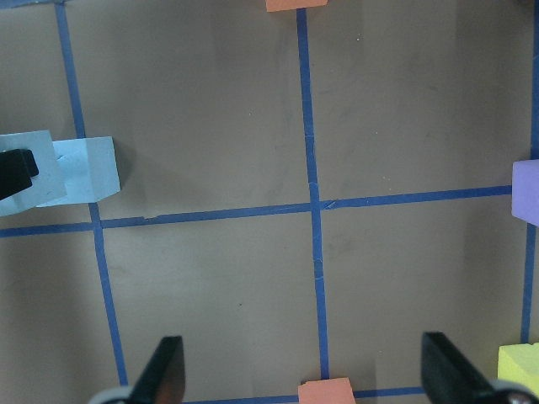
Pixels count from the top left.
> Before approaching the block seen at x=517, y=359, how far must I move horizontally and vertically to be lined up, in cm?
right 26.1, down 14.7
> Guess how far the block seen at x=517, y=359 is from the lens. I need it in cm.
43.2
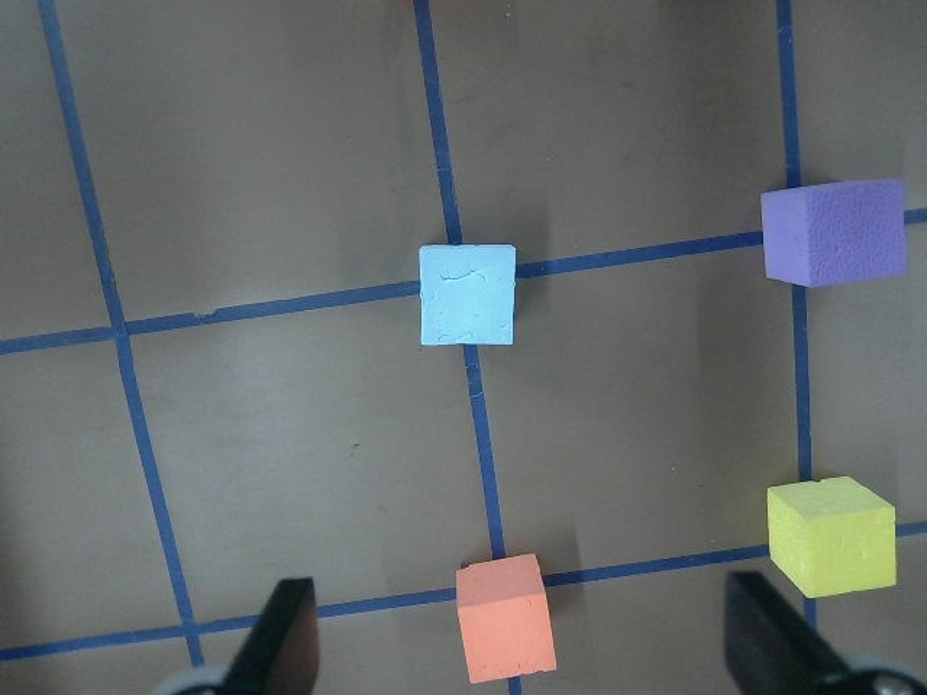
> Guess how far the block seen at x=832, y=527 is from the lens. I need it in cm.
44.9
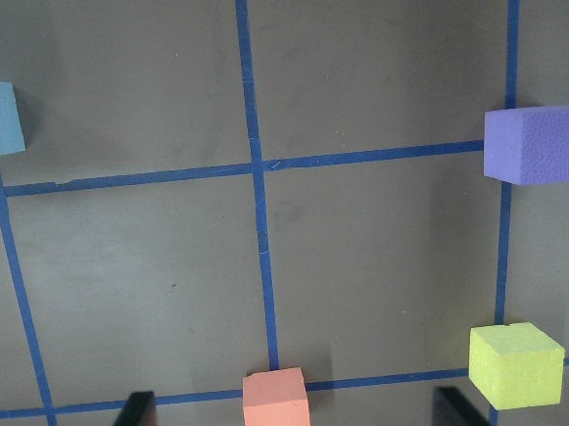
> Guess how far the block seen at x=276, y=411 is from the lens. I need it in cm.
42.5
